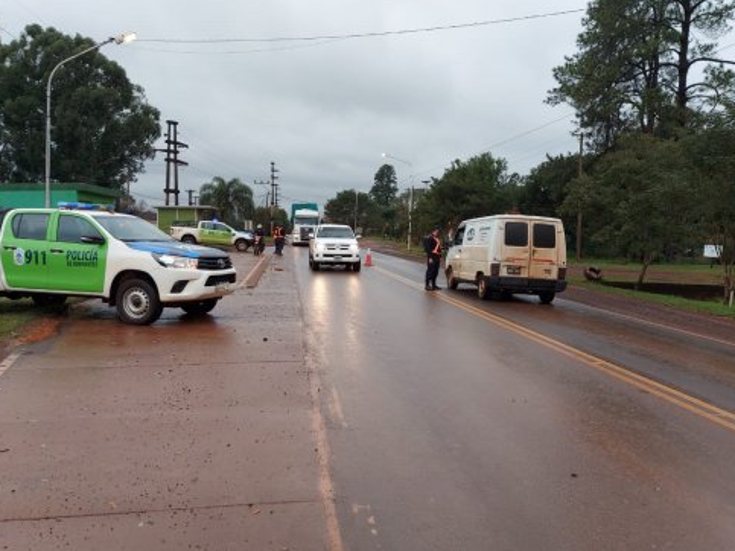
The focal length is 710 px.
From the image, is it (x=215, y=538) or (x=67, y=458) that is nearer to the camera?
(x=215, y=538)

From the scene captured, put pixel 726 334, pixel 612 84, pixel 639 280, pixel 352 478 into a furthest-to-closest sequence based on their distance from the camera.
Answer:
pixel 612 84
pixel 639 280
pixel 726 334
pixel 352 478

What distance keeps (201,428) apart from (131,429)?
0.55m

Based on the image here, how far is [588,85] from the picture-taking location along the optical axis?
37.2 metres

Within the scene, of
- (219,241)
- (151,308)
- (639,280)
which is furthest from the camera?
(219,241)

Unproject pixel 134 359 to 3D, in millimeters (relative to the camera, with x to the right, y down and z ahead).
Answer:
(-2834, 1032, 8816)

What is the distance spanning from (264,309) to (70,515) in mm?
9988

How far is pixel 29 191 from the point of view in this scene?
3983 centimetres

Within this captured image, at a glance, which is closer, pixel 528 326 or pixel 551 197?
pixel 528 326

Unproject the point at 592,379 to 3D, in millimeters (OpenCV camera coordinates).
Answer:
(2617, 1211, 8146)

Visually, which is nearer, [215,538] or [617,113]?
[215,538]

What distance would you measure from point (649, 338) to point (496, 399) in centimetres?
636

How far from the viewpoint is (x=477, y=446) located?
5524 millimetres

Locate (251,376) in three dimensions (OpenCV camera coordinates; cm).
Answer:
(-128, 112, 794)

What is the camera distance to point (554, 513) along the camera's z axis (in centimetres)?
427

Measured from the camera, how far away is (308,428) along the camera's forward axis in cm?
595

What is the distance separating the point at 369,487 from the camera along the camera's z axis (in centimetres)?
465

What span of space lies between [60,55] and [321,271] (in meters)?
37.8

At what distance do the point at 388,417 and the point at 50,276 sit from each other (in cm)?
773

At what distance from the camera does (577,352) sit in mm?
10038

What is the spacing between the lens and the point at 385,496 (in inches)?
177

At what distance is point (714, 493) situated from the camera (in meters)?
4.64

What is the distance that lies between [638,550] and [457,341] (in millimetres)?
6833
